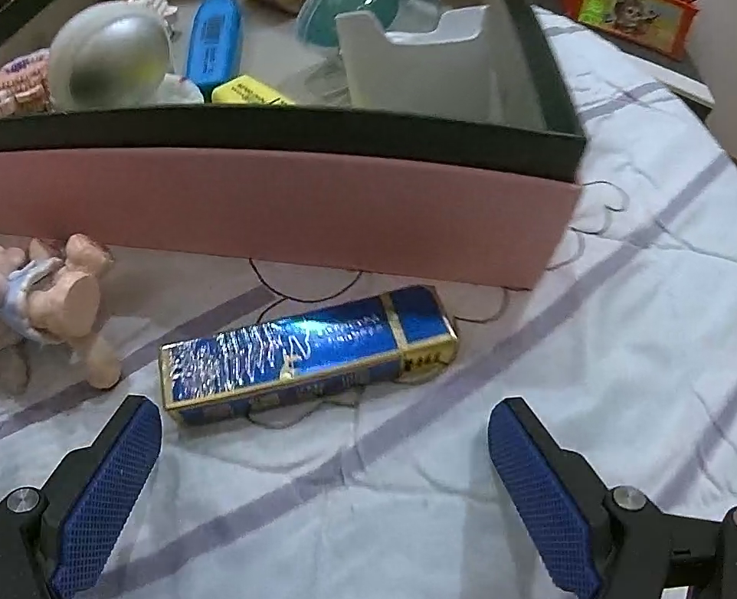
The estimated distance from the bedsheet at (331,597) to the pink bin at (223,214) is one hundred ten millimetres.
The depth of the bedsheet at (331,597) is ninety-eight millimetres.
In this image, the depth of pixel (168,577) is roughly ninety-eight millimetres.
